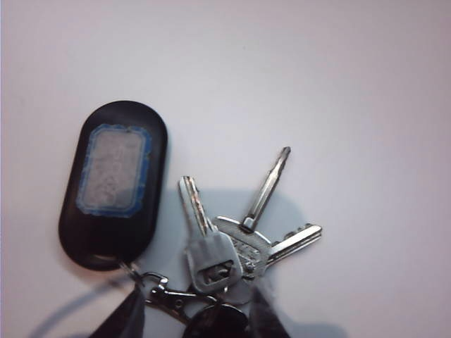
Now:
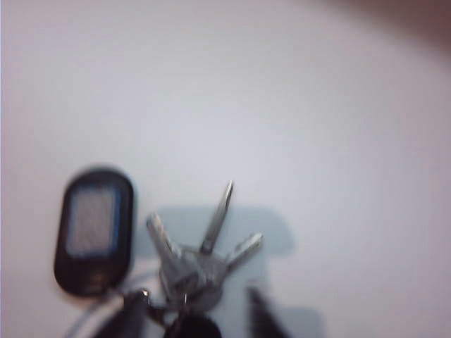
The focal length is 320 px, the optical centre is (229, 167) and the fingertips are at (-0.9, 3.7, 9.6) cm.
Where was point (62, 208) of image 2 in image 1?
[77, 147]
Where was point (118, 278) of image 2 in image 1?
[137, 250]
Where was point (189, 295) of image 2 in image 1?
[219, 286]
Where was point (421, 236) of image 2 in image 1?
out of view
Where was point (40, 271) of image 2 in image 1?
[43, 226]
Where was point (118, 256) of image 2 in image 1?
[141, 220]
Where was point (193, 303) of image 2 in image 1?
[223, 296]
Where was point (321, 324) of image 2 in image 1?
out of view
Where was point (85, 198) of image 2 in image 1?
[107, 136]
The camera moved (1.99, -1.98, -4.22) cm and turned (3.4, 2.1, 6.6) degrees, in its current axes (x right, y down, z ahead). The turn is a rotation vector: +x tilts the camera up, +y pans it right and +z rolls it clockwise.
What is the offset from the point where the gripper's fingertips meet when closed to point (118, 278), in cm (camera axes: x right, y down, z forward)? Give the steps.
In image 1: (137, 250)
Lens distortion: small
Without the rotation = (137, 250) rotated by (-3.4, -2.1, -6.6) degrees = (134, 283)
Parallax in x = 134 − 118 = 16 px
Pixels from centre = 134 − 229 = -95 px
Depth = (focal length × move right − pixels from centre × move ahead) / parallax = (320 × 1.99 − (-95) × (-4.22)) / 16 = (636.8 − 400.9) / 16 = 235.9 / 16 = 14.7 cm
Right of the camera = (x − centre x) × depth / focal length = (118 − 229) × 14.7 / 320 = -5.1 cm
Down from the camera = (y − centre y) × depth / focal length = (278 − 167) × 14.7 / 320 = 5.1 cm
Offset = (right, down, depth) − fingertips = (-5.1, 5.1, 14.7) − (-0.9, 3.7, 9.6) = (-4.2, 1.4, 5.1) cm
Between the fingers? no
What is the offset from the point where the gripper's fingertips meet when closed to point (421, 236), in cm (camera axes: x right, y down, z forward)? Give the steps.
In image 1: out of view, so can't triangulate
Estimated depth ≈ 19.2 cm
Right of the camera = (x − centre x) × depth / focal length = (421 − 229) × 19.2 / 320 = 11.5 cm
Down from the camera = (y − centre y) × depth / focal length = (236 − 167) × 19.2 / 320 = 4.1 cm
Offset = (right, down, depth) − fingertips = (11.5, 4.1, 19.2) − (-0.9, 3.7, 9.6) = (12.4, 0.4, 9.6) cm
Between the fingers? no
